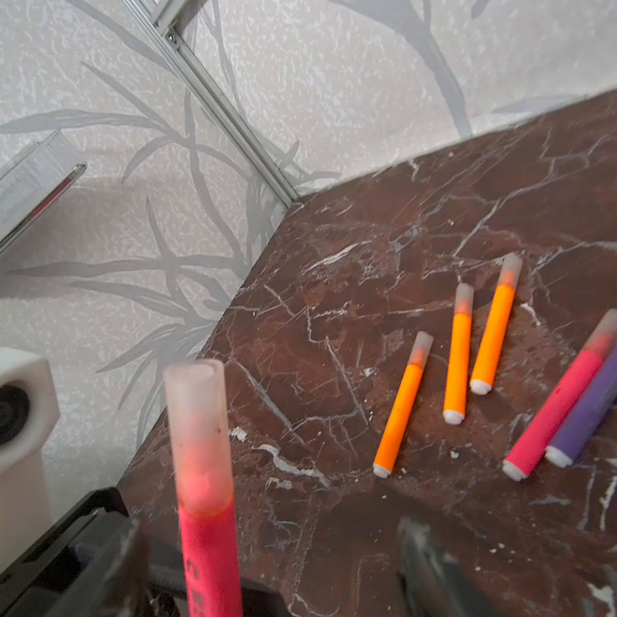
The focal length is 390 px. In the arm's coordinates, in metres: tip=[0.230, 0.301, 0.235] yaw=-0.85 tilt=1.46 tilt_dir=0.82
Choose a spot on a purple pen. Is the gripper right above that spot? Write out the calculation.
Purple pen: pixel (584, 419)
Where the gripper would land: below the image
Error right in the image ≈ 0.092 m
Error up in the image ≈ 0.116 m
Image right, in the arm's axes = (cos(yaw), sin(yaw)) = (cos(-0.85), sin(-0.85)) = (0.660, -0.751)
Image up, in the arm's axes = (-sin(yaw), cos(yaw)) = (0.751, 0.660)
Move = error right * image right + error up * image up = 0.092 * (0.660, -0.751) + 0.116 * (0.751, 0.660) = (0.148, 0.007) m
New position = tip + move = (0.230, 0.301) + (0.148, 0.007) = (0.378, 0.308) m
Distance to move = sqrt(0.148^2 + 0.007^2) = 0.148 m
Lined up (within 0.02 m)? 0.148 >= 0.02, so no
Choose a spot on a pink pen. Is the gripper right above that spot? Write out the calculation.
Pink pen: pixel (196, 405)
Where the gripper would land: below the image
Error right in the image ≈ -0.001 m
Error up in the image ≈ 0.021 m
Image right, in the arm's axes = (cos(yaw), sin(yaw)) = (cos(-0.85), sin(-0.85)) = (0.660, -0.751)
Image up, in the arm's axes = (-sin(yaw), cos(yaw)) = (0.751, 0.660)
Move = error right * image right + error up * image up = -0.001 * (0.660, -0.751) + 0.021 * (0.751, 0.660) = (0.015, 0.015) m
New position = tip + move = (0.230, 0.301) + (0.015, 0.015) = (0.245, 0.316) m
Distance to move = sqrt(0.015^2 + 0.015^2) = 0.021 m
Lined up (within 0.02 m)? 0.021 >= 0.02, so no
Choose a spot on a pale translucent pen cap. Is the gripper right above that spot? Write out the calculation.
Pale translucent pen cap: pixel (614, 320)
Where the gripper would land: below the image
Error right in the image ≈ 0.146 m
Error up in the image ≈ 0.169 m
Image right, in the arm's axes = (cos(yaw), sin(yaw)) = (cos(-0.85), sin(-0.85)) = (0.660, -0.751)
Image up, in the arm's axes = (-sin(yaw), cos(yaw)) = (0.751, 0.660)
Move = error right * image right + error up * image up = 0.146 * (0.660, -0.751) + 0.169 * (0.751, 0.660) = (0.223, 0.002) m
New position = tip + move = (0.230, 0.301) + (0.223, 0.002) = (0.453, 0.303) m
Distance to move = sqrt(0.223^2 + 0.002^2) = 0.223 m
Lined up (within 0.02 m)? 0.223 >= 0.02, so no
